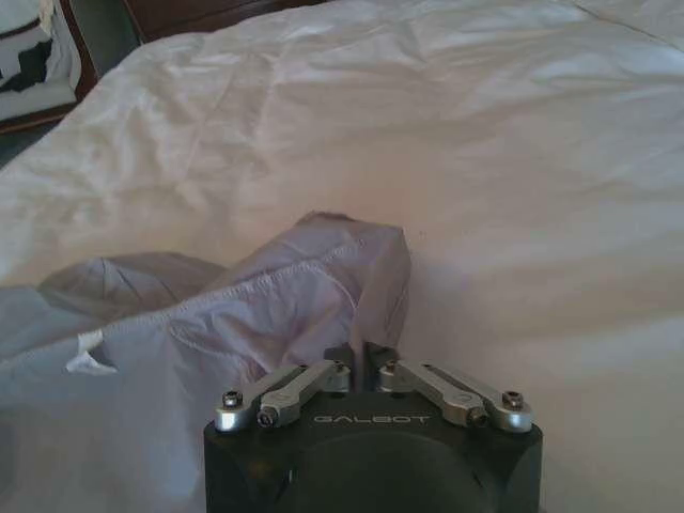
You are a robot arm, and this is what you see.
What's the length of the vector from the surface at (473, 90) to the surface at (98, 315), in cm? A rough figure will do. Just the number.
50
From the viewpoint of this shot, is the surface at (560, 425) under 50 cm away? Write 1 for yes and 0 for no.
1
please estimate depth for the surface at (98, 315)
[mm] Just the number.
323
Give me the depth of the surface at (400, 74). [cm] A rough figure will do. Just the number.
67
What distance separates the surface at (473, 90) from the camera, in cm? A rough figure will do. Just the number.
54
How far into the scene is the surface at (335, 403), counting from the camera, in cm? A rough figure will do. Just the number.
14
